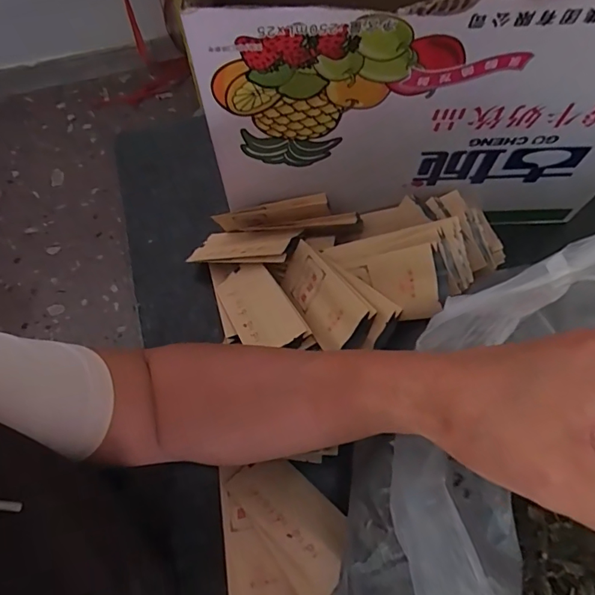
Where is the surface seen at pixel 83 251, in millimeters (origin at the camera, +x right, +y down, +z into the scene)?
(-626, -135, 1353)

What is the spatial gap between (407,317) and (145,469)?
238 millimetres

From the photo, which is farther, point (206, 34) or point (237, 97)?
point (237, 97)

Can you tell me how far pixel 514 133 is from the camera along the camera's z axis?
36.7 cm

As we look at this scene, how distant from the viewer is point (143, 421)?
326 millimetres

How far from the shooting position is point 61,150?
5.056 feet

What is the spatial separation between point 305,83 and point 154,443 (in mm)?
270

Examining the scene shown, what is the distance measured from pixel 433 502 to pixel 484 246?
22.6cm

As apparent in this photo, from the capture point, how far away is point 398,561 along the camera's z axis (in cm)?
25.7

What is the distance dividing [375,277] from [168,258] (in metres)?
0.228

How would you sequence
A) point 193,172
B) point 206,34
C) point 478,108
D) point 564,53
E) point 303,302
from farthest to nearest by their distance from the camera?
1. point 193,172
2. point 303,302
3. point 478,108
4. point 564,53
5. point 206,34

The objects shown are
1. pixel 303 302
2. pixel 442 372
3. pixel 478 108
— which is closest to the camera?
pixel 442 372

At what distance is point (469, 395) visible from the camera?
0.672ft

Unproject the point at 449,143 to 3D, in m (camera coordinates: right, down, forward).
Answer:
(0.120, -0.122, 0.376)

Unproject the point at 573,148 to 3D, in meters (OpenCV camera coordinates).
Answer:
(0.221, -0.120, 0.386)

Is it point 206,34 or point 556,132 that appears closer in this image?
point 206,34

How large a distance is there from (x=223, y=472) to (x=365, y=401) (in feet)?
0.661

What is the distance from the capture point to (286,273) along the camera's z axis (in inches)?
17.03

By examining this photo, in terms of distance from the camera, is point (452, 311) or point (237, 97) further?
point (237, 97)

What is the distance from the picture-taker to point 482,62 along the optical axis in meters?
0.300

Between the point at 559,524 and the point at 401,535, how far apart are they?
0.246 ft

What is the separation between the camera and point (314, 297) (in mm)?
391

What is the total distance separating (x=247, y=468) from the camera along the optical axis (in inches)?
15.48
